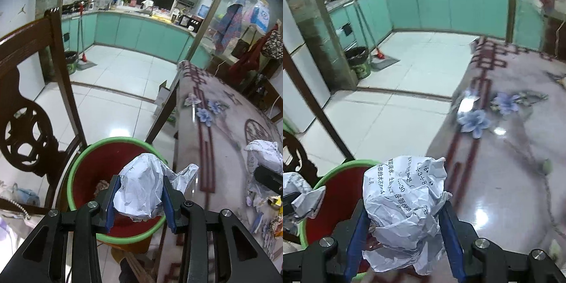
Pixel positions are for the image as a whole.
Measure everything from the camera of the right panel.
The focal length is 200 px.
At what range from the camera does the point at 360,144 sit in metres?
1.294

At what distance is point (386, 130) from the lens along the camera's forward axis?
4.429 ft

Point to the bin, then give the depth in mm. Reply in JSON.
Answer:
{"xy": [335, 171], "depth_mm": 389}

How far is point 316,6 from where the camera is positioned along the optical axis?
1037mm

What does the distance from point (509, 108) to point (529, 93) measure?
86mm

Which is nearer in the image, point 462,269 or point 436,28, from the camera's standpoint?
point 462,269

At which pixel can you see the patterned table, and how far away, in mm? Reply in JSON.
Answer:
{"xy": [512, 162], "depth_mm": 286}

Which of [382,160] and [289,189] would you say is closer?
[289,189]

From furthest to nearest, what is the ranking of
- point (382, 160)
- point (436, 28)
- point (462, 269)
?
point (436, 28) > point (382, 160) > point (462, 269)

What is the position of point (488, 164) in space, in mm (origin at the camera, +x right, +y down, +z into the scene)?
(98, 34, 288)

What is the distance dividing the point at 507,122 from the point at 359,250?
0.329 meters

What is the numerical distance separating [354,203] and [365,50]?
1.643 m

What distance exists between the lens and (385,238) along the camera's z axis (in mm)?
93

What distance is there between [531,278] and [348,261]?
0.236ft

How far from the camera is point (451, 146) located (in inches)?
12.29

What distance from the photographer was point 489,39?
21.33 inches

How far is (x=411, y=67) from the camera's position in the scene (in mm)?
1822

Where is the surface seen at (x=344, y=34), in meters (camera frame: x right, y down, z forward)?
(-0.754, -1.092, 1.630)

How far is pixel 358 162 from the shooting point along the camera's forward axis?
1.279 ft
